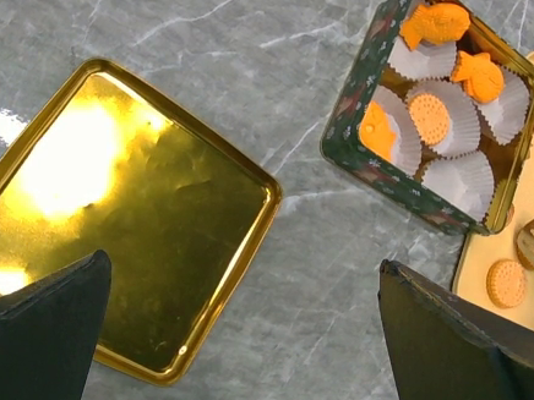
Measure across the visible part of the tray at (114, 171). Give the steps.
Actual span ≈ 18.2 cm
Edge pixels: (5, 154), (231, 292)
Span in the image = √((231 - 5)² + (292 - 154)²) = 265 px
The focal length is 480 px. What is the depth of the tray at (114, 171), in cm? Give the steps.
Depth = focal length · actual span / span in the image = 480 · 18.2 / 265 = 33.0 cm
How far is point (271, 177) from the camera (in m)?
0.374
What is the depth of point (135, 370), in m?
0.334
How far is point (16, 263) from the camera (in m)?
0.311
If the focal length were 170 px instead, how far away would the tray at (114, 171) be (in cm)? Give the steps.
Depth = focal length · actual span / span in the image = 170 · 18.2 / 265 = 11.7 cm
